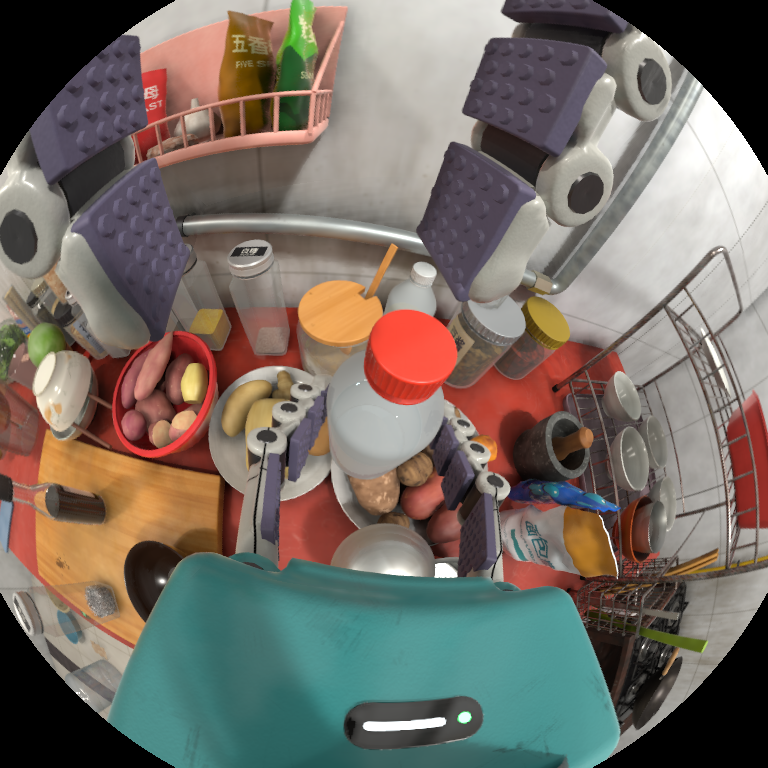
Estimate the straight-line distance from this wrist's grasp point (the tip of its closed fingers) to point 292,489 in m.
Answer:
0.19

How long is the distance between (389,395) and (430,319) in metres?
0.03

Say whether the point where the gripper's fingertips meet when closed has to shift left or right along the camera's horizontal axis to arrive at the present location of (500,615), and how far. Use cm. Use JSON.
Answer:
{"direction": "right", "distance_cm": 2.2}

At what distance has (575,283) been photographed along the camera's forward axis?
0.35 metres

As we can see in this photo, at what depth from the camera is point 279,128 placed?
0.371 ft

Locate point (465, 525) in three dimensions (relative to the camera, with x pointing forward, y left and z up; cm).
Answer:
(8.9, -3.2, -5.5)

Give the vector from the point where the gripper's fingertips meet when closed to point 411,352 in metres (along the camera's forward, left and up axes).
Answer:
(-0.059, -0.011, 0.030)

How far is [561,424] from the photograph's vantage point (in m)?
0.33

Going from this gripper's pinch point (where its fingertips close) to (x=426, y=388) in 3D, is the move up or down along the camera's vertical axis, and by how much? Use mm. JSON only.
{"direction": "up", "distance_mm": 18}

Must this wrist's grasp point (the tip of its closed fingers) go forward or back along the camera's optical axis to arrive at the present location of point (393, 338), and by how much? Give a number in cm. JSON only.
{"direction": "back", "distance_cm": 5.7}

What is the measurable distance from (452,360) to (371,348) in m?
0.03

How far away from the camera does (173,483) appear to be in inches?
9.32

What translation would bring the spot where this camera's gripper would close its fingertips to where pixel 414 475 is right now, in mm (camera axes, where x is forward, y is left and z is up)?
(119, -34, -78)

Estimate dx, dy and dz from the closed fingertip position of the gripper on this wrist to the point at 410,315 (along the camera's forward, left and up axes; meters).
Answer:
(-0.051, -0.011, 0.045)

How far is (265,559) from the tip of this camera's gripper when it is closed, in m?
0.11

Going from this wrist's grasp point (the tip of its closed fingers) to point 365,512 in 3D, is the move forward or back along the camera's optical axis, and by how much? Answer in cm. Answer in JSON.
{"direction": "forward", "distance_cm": 12.7}

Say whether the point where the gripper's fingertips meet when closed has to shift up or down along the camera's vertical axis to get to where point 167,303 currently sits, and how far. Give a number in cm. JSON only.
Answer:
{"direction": "up", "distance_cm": 3.2}

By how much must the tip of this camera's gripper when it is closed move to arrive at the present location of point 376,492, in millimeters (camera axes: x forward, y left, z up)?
(108, 6, -93)

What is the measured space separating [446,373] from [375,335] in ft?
0.09

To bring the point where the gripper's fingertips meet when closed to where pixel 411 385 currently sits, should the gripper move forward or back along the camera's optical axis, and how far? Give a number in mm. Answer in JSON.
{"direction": "back", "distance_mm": 61}
